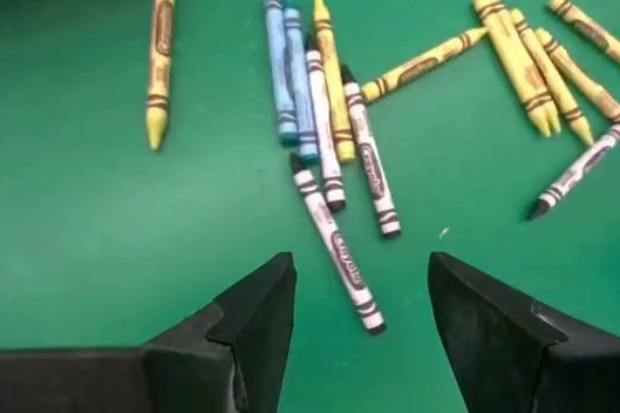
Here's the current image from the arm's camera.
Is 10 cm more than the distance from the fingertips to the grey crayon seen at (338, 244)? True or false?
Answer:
True.
